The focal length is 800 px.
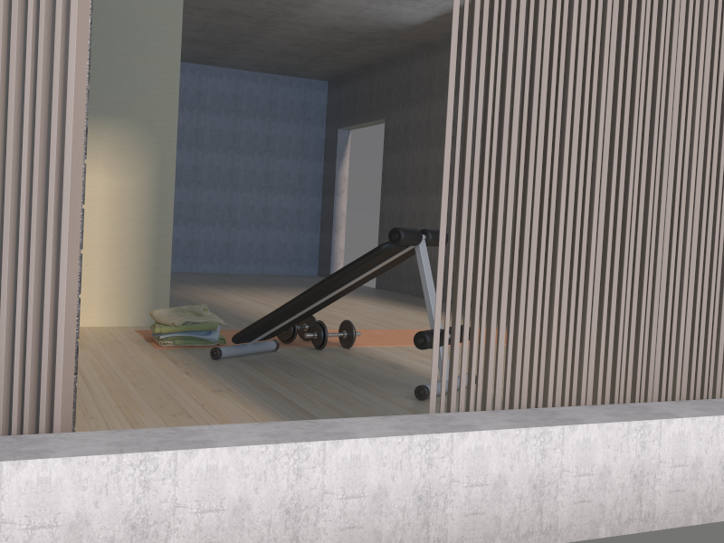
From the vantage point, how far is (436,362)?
7.06 feet

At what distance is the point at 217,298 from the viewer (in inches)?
294

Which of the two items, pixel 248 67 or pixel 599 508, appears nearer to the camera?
pixel 599 508

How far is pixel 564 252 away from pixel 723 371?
29.7 inches

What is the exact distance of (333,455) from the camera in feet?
5.95

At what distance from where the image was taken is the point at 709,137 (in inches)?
98.9

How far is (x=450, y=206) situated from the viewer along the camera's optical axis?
8.26 m

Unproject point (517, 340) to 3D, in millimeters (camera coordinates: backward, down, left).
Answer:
(-2270, 194, -436)

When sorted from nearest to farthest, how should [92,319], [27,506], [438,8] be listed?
[27,506] → [92,319] → [438,8]

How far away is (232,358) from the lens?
428 cm

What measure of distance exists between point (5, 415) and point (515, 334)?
4.40ft

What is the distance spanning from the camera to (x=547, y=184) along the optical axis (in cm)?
226

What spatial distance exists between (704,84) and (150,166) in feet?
12.1

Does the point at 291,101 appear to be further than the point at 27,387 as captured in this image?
Yes

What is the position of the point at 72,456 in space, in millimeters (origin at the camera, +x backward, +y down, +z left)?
(-1576, 364, 570)

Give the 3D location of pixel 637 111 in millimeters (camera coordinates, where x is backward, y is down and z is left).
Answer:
(-2376, -471, -812)

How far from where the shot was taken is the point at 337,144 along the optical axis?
1098 centimetres

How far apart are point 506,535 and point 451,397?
374mm

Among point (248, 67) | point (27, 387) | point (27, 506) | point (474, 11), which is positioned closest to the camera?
point (27, 506)

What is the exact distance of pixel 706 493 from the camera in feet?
7.62

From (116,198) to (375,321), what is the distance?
2228 mm

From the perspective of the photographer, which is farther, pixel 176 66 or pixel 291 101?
pixel 291 101

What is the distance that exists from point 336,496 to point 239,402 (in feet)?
4.99
